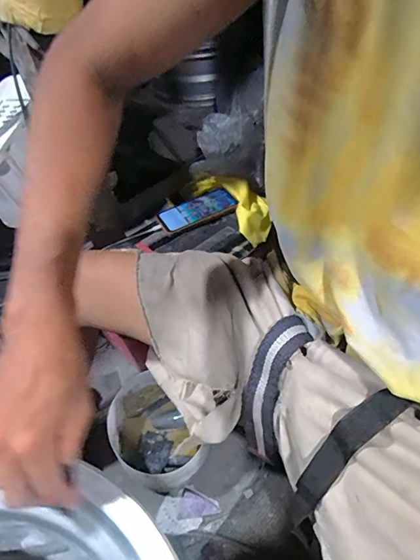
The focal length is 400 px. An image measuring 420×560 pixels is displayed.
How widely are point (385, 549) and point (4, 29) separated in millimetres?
692

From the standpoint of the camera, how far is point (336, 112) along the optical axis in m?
0.25

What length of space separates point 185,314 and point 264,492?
11.94 inches

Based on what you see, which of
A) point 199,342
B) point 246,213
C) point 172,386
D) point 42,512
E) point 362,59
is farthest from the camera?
point 246,213

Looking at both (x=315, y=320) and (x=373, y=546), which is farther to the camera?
(x=315, y=320)

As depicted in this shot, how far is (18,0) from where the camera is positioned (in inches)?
18.73

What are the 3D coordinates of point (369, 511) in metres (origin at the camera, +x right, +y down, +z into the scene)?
(0.118, 0.171, 0.298)

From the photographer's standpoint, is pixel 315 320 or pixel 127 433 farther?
pixel 127 433

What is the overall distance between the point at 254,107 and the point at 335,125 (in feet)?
3.22

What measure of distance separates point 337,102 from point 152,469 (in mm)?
564

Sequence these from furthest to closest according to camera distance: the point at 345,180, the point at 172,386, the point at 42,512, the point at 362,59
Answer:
the point at 172,386
the point at 42,512
the point at 345,180
the point at 362,59

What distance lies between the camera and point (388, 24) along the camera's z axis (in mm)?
202

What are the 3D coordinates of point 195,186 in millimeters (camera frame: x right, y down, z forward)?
(-34, -218, 931)

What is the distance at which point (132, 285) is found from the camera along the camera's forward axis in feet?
1.95

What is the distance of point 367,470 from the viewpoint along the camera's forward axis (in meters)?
0.31

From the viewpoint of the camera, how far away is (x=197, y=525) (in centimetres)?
58.2

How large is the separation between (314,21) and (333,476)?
323 millimetres

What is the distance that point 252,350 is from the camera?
42.6 centimetres

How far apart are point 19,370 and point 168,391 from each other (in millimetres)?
369

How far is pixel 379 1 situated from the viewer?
20.0 centimetres

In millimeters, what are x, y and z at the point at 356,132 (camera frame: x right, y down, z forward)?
(92, -93, 252)

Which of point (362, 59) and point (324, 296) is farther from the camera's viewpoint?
point (324, 296)

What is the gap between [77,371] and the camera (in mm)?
320
